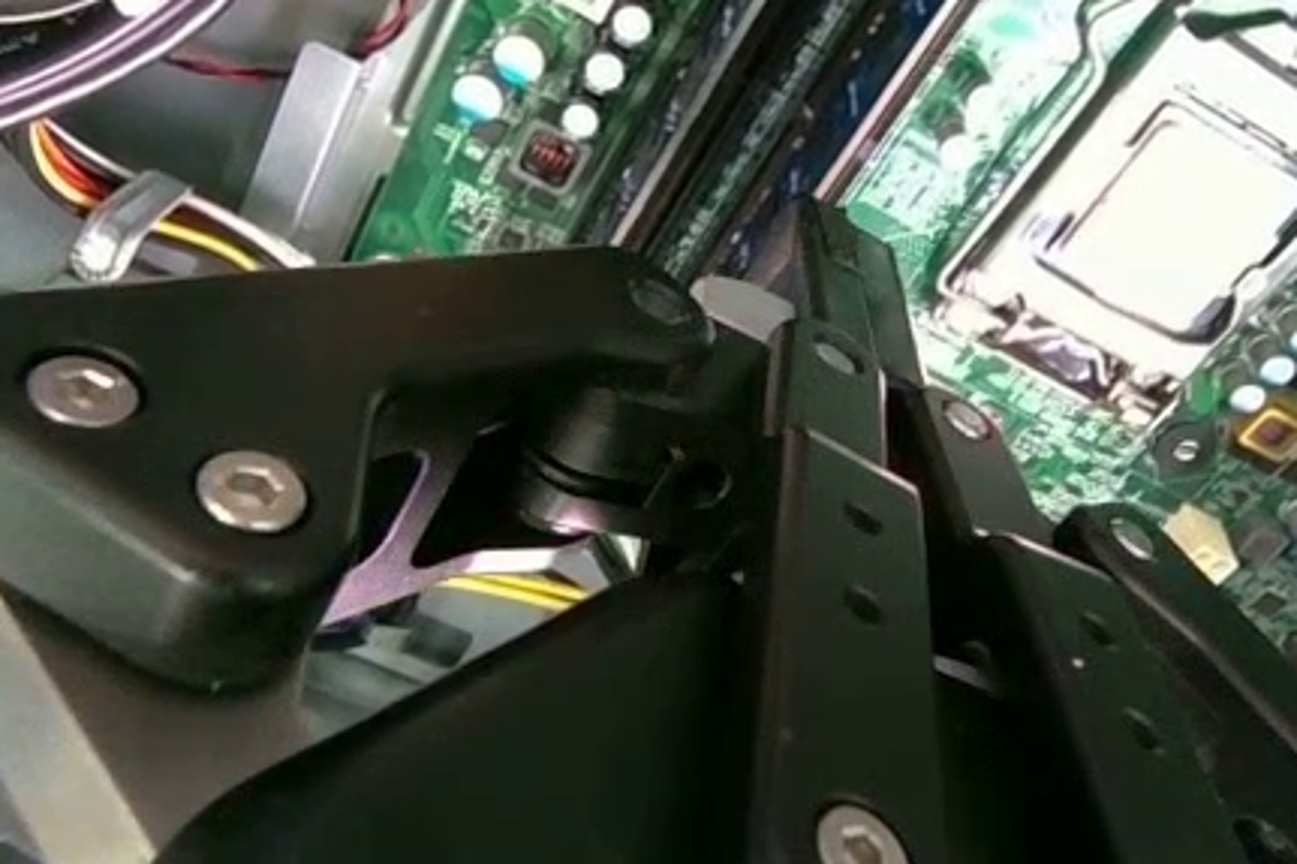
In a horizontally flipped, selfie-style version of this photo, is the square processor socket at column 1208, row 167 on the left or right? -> left
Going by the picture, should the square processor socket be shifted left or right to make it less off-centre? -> left
